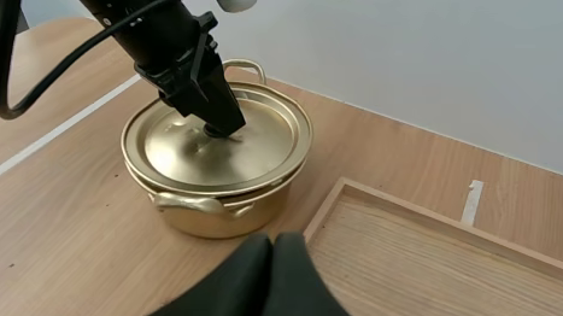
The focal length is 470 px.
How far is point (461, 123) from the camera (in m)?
0.554
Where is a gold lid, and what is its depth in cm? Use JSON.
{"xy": [169, 150], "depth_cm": 40.8}
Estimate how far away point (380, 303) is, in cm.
38.1
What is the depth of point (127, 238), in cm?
41.9
